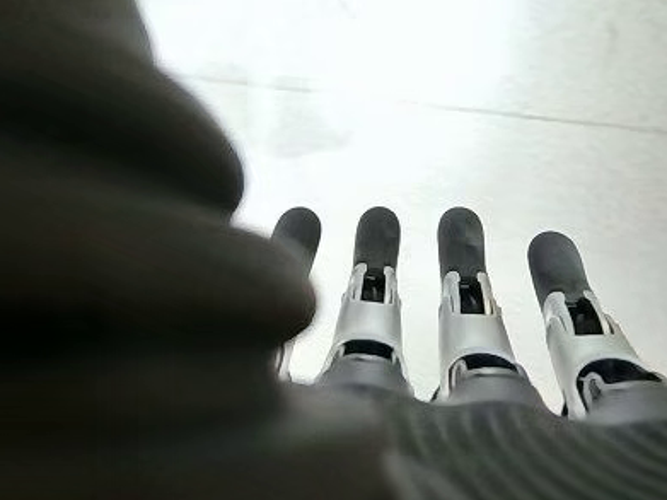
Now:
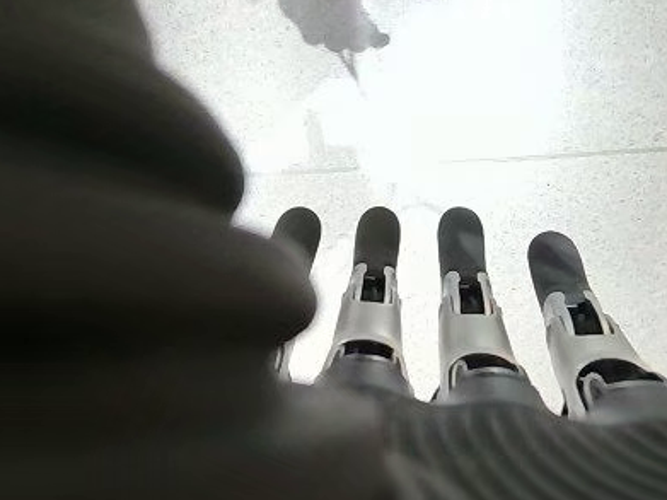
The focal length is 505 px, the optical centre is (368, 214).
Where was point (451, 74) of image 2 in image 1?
[352, 7]
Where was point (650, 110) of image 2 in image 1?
[525, 79]
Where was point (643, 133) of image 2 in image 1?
[515, 100]
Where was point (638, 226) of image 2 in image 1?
[497, 184]
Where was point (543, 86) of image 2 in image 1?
[435, 37]
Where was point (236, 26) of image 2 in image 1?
out of view
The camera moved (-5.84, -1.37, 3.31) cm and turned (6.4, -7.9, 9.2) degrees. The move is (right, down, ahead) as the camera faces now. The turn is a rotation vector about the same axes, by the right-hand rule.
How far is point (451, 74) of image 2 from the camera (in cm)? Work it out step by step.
In image 1: (352, 7)
Lens distortion: small
Corrected for the turn = (352, 7) rotated by (-6.4, 7.9, -9.2) degrees = (394, 69)
Parallax in x = 394 - 451 = -57 px
Pixels from centre = 394 - 368 = 26 px
Depth = (focal length * move right - pixels from centre * move ahead) / parallax = (505 * (-5.84) - 26 * 3.31) / (-57) = (-2949.2 - 86.06) / (-57) = -3035.26 / (-57) = 53.3 cm
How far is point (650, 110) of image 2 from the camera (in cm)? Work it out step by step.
In image 1: (525, 79)
Lens distortion: small
Corrected for the turn = (525, 79) rotated by (-6.4, 7.9, -9.2) degrees = (579, 103)
Parallax in x = 579 - 650 = -71 px
Pixels from centre = 579 - 368 = 211 px
Depth = (focal length * move right - pixels from centre * move ahead) / parallax = (505 * (-5.84) - 211 * 3.31) / (-71) = (-2949.2 - 698.41) / (-71) = -3647.61 / (-71) = 51.4 cm
